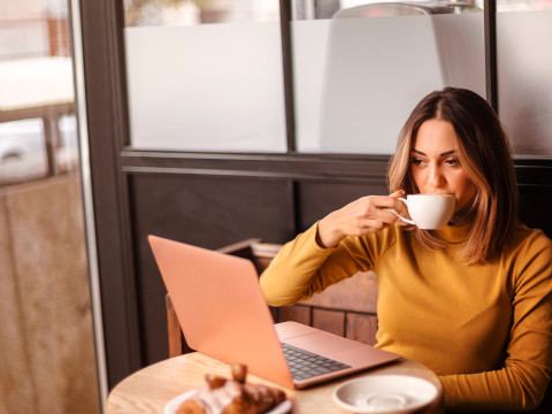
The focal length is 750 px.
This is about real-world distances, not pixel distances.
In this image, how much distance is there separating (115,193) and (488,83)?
4.37ft

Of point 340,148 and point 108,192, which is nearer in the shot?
point 340,148

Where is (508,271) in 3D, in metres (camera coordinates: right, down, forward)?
(0.50, 0.14, 1.58)

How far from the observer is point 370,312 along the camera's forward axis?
2.03 metres

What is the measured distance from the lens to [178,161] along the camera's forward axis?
97.1 inches

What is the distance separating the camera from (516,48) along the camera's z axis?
74.1 inches

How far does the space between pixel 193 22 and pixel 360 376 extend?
142cm

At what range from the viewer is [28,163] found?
2935 mm

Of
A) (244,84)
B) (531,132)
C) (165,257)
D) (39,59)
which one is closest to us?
(165,257)

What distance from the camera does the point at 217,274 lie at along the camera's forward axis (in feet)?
4.22

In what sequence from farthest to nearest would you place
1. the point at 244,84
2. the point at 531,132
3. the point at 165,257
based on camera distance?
the point at 244,84 → the point at 531,132 → the point at 165,257

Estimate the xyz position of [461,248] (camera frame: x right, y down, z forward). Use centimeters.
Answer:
(41, 9, 163)

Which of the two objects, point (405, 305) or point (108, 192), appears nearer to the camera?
point (405, 305)

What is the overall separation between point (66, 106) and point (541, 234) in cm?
182

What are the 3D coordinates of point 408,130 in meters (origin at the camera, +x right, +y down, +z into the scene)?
(0.29, -0.17, 1.64)

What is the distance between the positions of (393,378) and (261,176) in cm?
117

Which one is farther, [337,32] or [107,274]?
[107,274]

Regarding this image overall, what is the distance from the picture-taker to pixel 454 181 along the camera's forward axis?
1.59 meters

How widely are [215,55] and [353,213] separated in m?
1.00

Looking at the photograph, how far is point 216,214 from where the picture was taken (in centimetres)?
246

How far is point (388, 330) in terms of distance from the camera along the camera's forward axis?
66.4 inches

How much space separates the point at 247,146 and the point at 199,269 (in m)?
1.07

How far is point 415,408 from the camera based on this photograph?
1.12 meters
